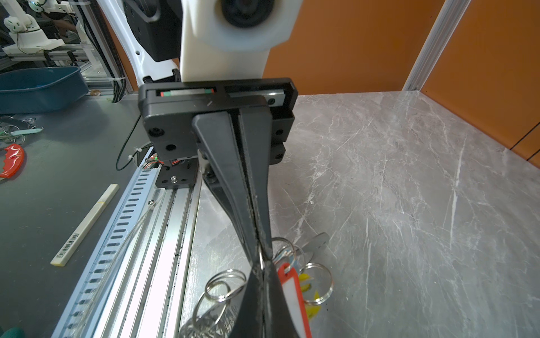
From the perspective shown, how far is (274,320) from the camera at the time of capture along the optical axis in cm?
6.1

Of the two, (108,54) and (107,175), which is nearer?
(107,175)

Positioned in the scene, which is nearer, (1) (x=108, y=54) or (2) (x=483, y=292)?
(2) (x=483, y=292)

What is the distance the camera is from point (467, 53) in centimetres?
54.7

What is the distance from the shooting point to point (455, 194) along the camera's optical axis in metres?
0.35

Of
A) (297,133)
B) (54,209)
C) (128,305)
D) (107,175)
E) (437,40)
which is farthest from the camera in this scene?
(437,40)

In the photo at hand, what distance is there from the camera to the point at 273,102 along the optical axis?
0.451 feet

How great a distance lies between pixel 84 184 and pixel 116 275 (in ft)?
0.66

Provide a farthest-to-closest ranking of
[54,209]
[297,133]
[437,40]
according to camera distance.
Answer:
[437,40]
[297,133]
[54,209]

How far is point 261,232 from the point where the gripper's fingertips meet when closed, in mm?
17

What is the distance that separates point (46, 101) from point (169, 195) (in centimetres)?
48.6

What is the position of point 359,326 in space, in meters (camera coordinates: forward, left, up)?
(0.216, -0.110, -0.174)

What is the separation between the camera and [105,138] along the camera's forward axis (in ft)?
1.48

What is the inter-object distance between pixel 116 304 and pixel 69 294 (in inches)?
2.51

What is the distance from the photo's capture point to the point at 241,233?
10.3cm

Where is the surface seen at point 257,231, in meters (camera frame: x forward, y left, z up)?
(0.100, 0.003, -0.034)

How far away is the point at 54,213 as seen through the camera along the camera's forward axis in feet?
1.02

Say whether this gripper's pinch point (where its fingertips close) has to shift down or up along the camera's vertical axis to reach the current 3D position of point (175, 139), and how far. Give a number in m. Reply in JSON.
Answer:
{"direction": "up", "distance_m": 0.064}

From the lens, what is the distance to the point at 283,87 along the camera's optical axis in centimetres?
13.6

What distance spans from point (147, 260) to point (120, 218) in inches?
3.58

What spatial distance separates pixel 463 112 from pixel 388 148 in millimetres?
351

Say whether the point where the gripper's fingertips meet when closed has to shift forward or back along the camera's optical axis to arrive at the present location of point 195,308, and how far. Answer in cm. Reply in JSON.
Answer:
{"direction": "forward", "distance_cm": 12.8}

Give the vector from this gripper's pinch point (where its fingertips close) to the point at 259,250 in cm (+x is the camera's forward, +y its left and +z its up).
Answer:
(0.2, 0.1, 0.9)

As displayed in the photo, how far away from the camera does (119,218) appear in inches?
12.10

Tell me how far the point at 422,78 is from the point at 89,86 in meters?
1.18

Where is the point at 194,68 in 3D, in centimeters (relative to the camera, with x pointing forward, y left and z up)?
(11.4, 4.2, 5.3)

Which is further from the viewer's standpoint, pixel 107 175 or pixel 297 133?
pixel 297 133
